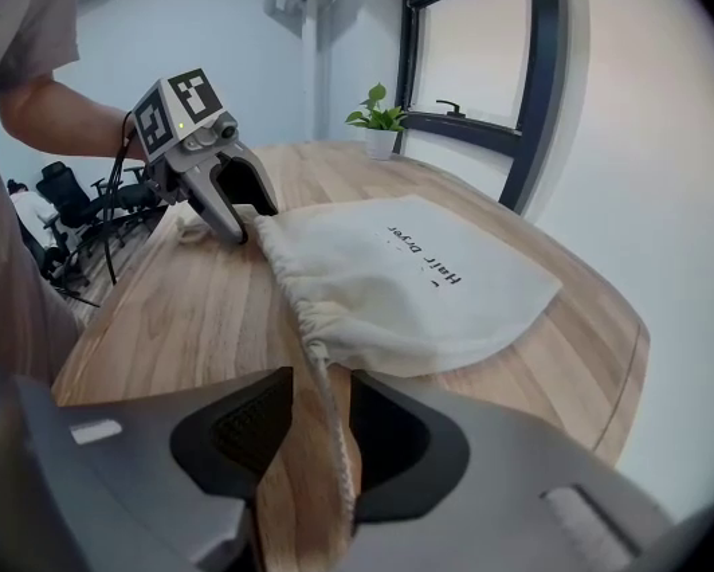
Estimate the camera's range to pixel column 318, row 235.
In this image, the depth of pixel column 318, row 235 is roughly 8.1 inches.

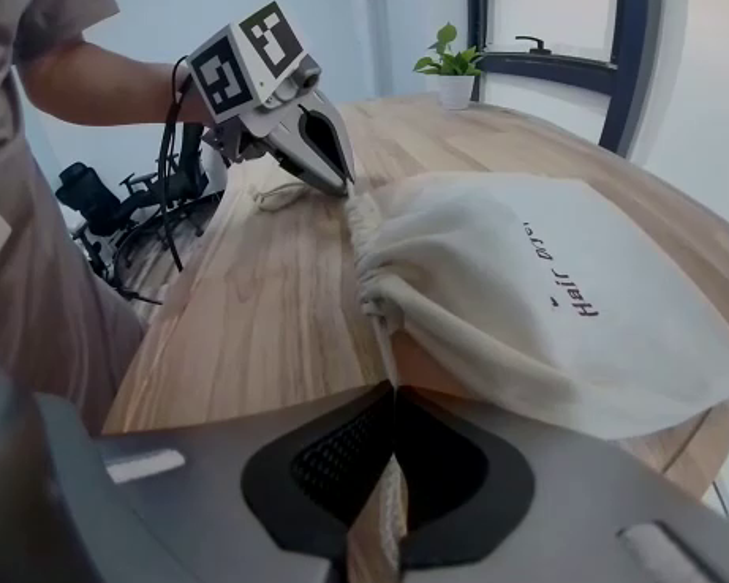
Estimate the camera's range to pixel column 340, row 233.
In this image, the depth of pixel column 340, row 233 is roughly 8.3 inches.

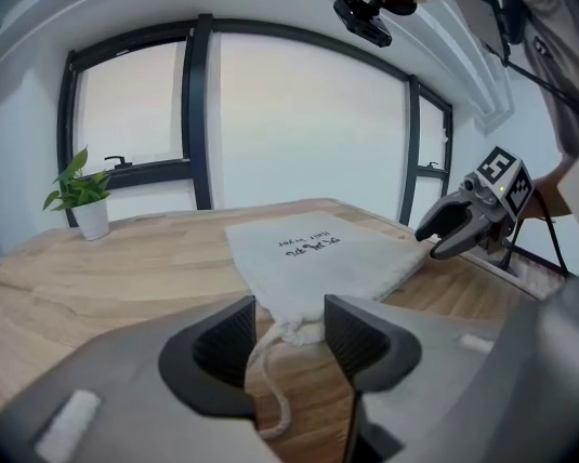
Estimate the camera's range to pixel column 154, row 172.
In this image, the depth of pixel column 154, row 172 is roughly 25.9 inches.

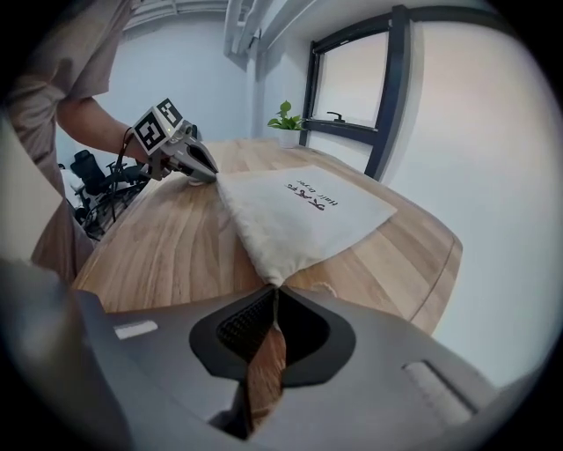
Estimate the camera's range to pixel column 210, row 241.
In this image, the depth of pixel column 210, row 241 is roughly 5.9 inches.

